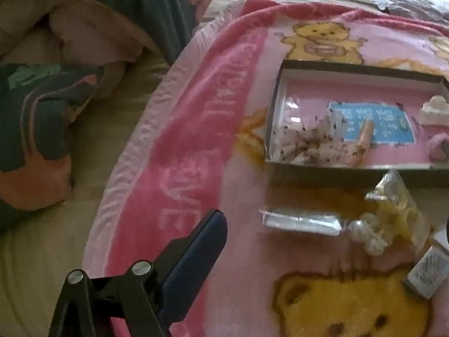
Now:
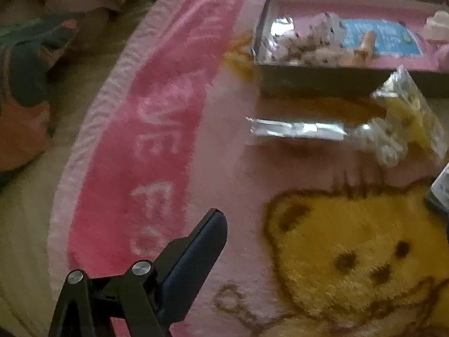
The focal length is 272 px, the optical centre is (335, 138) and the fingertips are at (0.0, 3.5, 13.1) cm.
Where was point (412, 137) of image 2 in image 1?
[396, 232]
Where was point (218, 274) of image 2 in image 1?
[236, 333]
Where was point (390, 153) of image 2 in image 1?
[377, 245]
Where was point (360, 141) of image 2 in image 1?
[353, 233]
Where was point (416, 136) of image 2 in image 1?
[400, 230]
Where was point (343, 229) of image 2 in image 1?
[335, 305]
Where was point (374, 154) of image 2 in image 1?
[364, 245]
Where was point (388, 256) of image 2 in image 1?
[370, 326]
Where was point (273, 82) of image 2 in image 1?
[282, 174]
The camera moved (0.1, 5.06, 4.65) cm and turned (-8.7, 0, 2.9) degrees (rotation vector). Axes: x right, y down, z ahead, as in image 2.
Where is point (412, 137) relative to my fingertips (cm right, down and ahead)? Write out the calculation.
Same point in image 1: (396, 232)
Lens distortion: too large to triangulate
Estimated depth ≈ 21.7 cm
Right of the camera ≈ 6.3 cm
Down from the camera ≈ 0.0 cm
From the fingertips = (right, down, depth) - fingertips = (6.3, 0.0, 21.7) - (0.0, 3.5, 13.1) = (6.3, -3.5, 8.6) cm
Between the fingers? no
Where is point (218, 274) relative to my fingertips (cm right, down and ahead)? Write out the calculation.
Same point in image 1: (236, 333)
Lens distortion: too large to triangulate
Estimated depth ≈ 15.1 cm
Right of the camera ≈ -7.7 cm
Down from the camera ≈ 9.0 cm
From the fingertips = (right, down, depth) - fingertips = (-7.7, 9.0, 15.1) - (0.0, 3.5, 13.1) = (-7.7, 5.5, 2.0) cm
Between the fingers? no
